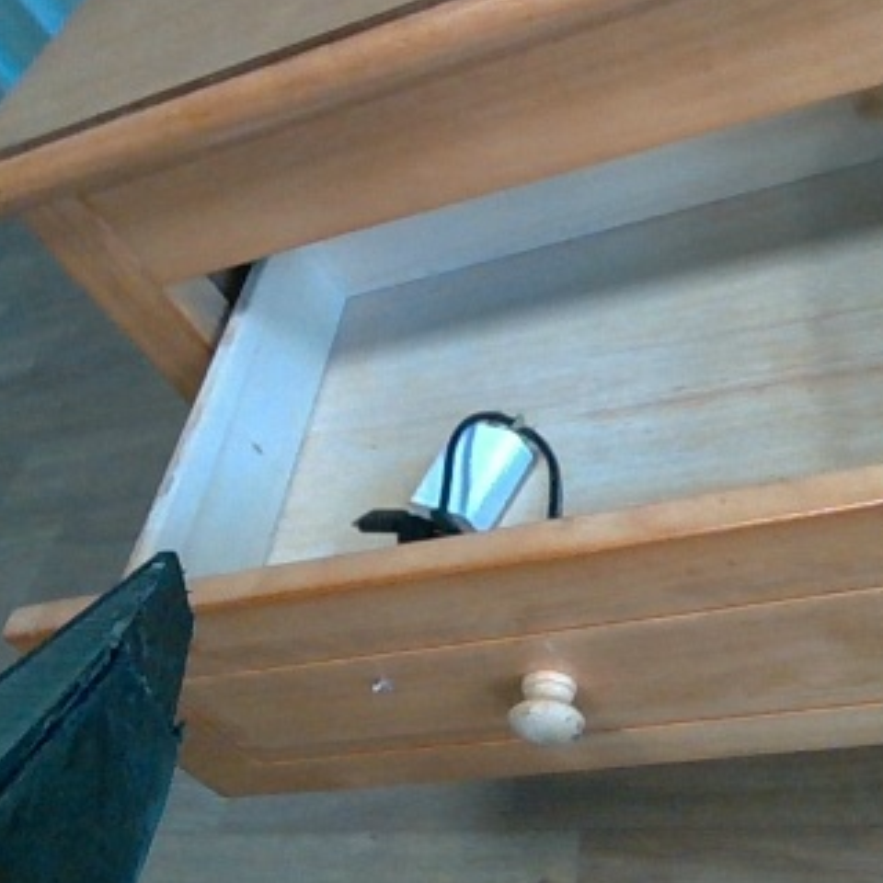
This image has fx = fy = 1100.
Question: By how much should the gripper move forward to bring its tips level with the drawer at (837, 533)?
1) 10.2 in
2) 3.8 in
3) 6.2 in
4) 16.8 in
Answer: 3

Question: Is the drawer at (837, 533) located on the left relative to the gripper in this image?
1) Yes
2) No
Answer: 2

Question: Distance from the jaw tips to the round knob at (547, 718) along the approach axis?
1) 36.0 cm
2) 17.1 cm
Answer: 2

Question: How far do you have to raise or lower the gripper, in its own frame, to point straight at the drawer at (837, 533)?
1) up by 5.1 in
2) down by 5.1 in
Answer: 2

